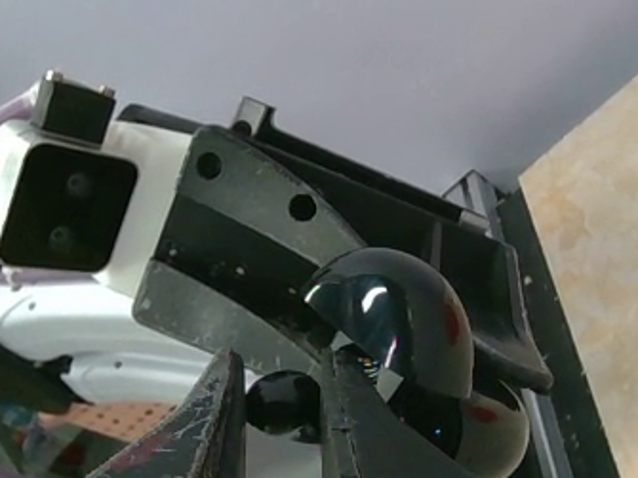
z offset the spot at pixel <39, 107> from the spot at pixel <503, 446>	8.6 centimeters
the spot at pixel <75, 240> range from camera	23.8 centimeters
the spot at pixel <259, 368> vs the spot at pixel <385, 92> closest	the spot at pixel <259, 368>
line length the spot at pixel <39, 107> to the spot at pixel <75, 240>	4.3 centimeters
the spot at pixel <84, 381> z-depth	50.7 centimeters
